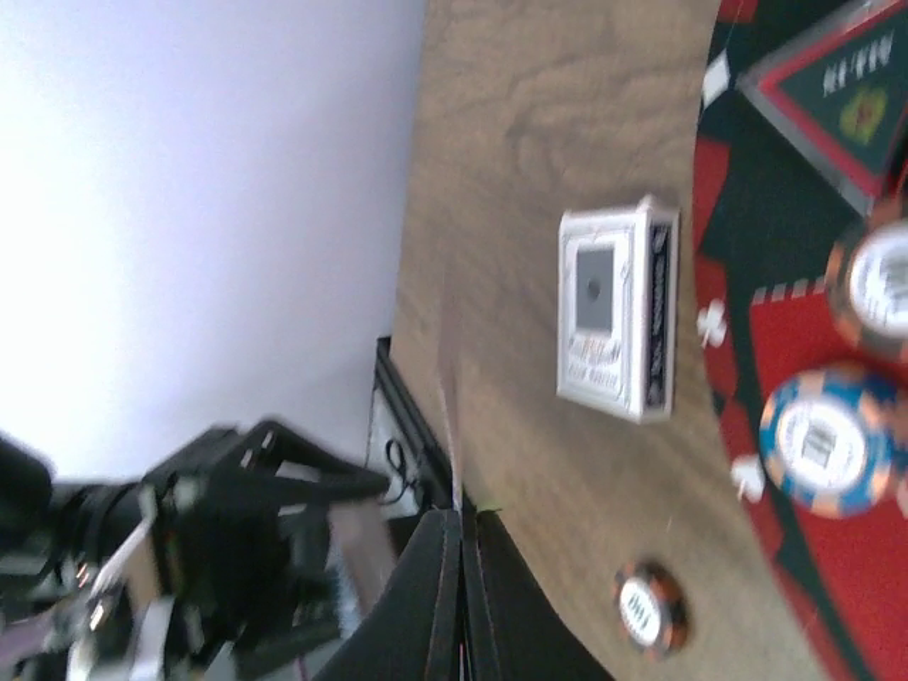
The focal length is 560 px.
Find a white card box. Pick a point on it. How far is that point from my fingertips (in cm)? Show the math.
Where the fingertips would meet: at (460, 540), depth ≈ 9.5 cm
White card box: at (617, 314), depth ≈ 24.5 cm
Forward = object depth - fingertip depth = 24.5 - 9.5 = 15.0 cm
Right of the fingertips ≈ 7.2 cm
Down from the fingertips ≈ -4.6 cm
Total distance = √(forward² + right² + down²) = √(15.0² + 7.2² + (-4.6)²) = 17.3 cm
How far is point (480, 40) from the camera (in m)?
0.400
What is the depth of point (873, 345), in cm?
14.7
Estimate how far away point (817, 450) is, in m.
0.166
